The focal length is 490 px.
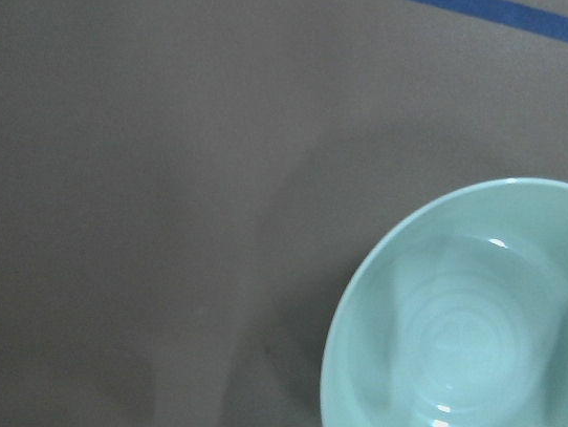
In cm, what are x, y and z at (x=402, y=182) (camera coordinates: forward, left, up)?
(18.2, -4.5, 1.2)

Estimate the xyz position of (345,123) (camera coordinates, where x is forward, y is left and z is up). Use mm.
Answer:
(181, -23, 34)

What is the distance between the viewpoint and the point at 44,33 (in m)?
0.176

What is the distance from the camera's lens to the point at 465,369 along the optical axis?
0.180 meters

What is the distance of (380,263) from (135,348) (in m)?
0.092

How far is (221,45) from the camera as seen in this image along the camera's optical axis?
0.179 metres

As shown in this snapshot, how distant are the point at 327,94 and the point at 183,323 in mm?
99

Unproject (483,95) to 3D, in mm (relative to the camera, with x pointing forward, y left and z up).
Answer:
(185, -76, 45)

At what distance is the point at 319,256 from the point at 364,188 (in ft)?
0.100

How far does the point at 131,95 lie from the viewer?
0.177m

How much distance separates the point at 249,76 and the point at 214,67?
13 millimetres

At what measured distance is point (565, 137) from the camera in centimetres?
18.6

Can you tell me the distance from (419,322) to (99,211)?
0.122 meters

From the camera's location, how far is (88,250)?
0.573 feet

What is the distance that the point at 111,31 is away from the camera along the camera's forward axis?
17.7 centimetres

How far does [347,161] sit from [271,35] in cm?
5.4

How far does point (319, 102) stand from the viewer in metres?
0.181

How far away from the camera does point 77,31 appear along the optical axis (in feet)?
0.579
